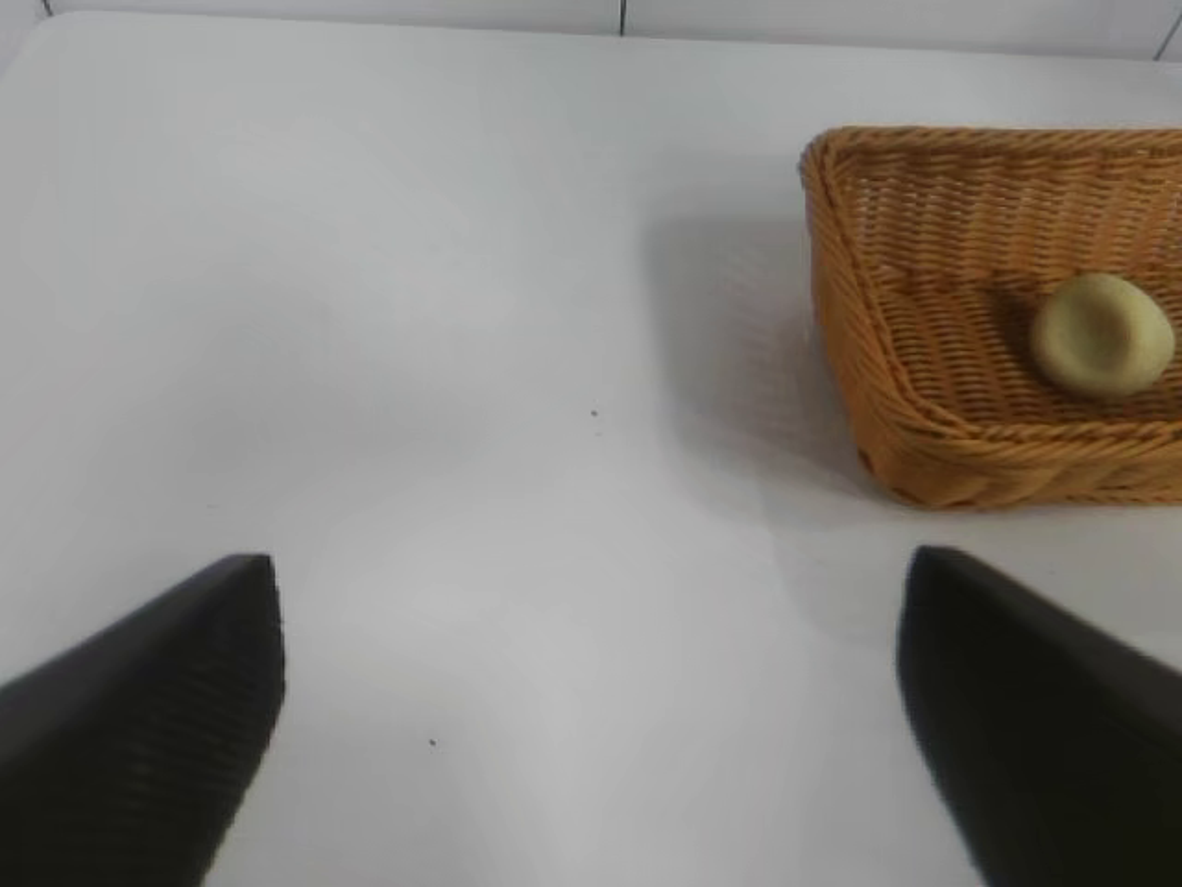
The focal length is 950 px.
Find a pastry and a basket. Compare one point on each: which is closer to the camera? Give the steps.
Pastry: pixel (1103, 333), depth ≈ 44.7 cm
Basket: pixel (868, 353), depth ≈ 37.5 cm
Compare the depths: 37.5 < 44.7
Closer to the camera: basket
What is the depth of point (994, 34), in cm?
68.7
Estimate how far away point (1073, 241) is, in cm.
50.6
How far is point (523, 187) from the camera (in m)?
0.561
